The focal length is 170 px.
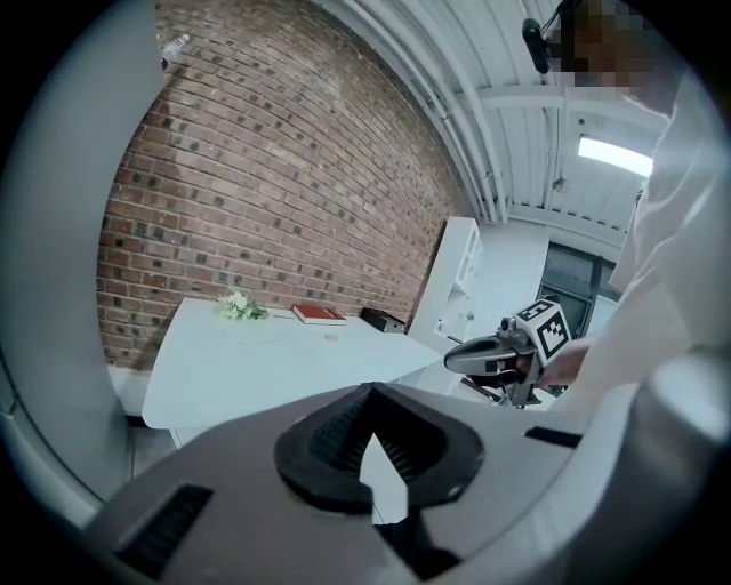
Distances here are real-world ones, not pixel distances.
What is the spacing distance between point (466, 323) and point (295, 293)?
2040mm

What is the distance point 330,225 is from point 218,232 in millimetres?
533

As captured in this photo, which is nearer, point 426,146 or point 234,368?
point 234,368

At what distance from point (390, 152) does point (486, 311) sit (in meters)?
2.32

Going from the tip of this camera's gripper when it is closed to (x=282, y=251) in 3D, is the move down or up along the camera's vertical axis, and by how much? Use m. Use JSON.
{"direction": "up", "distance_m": 0.259}

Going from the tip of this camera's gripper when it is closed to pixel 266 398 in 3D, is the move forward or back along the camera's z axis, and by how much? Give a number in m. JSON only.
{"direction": "forward", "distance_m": 0.195}

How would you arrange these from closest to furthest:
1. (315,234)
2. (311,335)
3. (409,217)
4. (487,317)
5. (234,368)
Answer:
(234,368) → (311,335) → (315,234) → (409,217) → (487,317)

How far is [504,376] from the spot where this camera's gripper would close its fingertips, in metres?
0.24

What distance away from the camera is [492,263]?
89.15 inches

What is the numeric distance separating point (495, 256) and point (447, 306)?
1166 mm

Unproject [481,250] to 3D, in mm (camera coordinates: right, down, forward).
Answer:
(1459, -579, 1968)

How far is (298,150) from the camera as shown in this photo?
62.2cm

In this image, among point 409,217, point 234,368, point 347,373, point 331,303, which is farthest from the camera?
point 409,217

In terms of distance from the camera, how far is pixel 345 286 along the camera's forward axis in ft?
3.53

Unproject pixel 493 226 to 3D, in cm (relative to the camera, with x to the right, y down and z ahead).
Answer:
(201.9, -110.9, 231.7)

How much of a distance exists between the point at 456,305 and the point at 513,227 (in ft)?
5.37

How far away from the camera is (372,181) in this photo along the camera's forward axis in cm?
94.8

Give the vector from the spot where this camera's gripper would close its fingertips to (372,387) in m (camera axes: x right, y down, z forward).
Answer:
(-0.005, 0.005, -0.010)

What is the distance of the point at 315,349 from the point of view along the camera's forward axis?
59.1 centimetres

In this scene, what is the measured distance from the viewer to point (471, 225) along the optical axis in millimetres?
1432

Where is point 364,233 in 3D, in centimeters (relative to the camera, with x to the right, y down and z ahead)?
(-2.5, -38.8, 104.5)

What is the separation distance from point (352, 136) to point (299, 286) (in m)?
0.88

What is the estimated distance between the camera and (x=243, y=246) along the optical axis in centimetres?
62.8

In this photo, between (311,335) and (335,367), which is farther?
(311,335)

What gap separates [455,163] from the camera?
4.950 ft

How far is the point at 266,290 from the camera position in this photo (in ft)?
2.48

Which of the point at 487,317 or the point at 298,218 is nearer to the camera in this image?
the point at 298,218
